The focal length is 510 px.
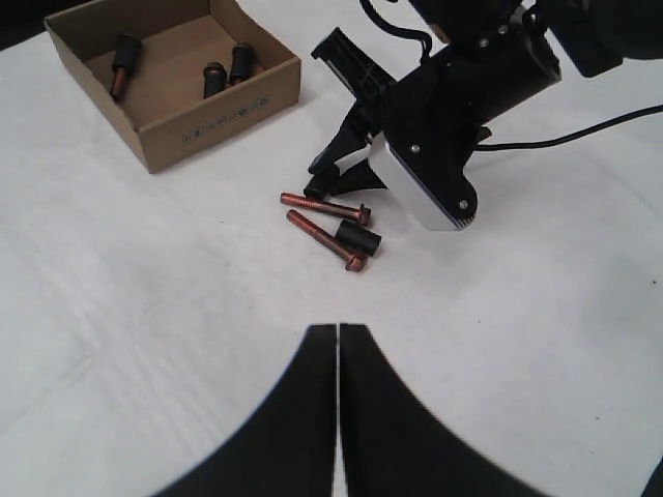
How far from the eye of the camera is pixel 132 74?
456 mm

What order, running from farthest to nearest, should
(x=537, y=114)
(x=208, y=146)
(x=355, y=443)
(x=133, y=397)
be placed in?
1. (x=537, y=114)
2. (x=208, y=146)
3. (x=133, y=397)
4. (x=355, y=443)

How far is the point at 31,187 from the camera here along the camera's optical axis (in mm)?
397

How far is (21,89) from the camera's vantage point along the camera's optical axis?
1.454 feet

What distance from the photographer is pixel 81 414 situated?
0.321 metres

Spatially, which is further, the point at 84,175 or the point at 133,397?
the point at 84,175

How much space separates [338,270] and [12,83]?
32.6 centimetres

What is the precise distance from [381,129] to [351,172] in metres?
0.105

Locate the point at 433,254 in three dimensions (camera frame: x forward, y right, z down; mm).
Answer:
(410, 81, 22)

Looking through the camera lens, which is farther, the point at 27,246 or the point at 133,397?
the point at 27,246

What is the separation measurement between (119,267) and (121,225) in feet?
0.118

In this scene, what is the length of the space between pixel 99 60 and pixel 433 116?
33.0 centimetres

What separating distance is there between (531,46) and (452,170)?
74mm

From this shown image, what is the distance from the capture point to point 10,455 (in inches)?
12.03

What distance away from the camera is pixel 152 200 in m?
0.404

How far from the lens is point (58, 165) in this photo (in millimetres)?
409

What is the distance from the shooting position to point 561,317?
39.4 centimetres

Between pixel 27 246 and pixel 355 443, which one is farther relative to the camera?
pixel 27 246

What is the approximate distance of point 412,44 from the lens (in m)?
0.533

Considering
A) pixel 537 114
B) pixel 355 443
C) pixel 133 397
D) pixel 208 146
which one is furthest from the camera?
pixel 537 114

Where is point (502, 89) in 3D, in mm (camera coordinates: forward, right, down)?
(278, 92, -74)

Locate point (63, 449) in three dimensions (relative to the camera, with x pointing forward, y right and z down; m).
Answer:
(0.310, -0.161, 0.134)

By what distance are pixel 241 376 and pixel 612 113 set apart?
0.435 metres
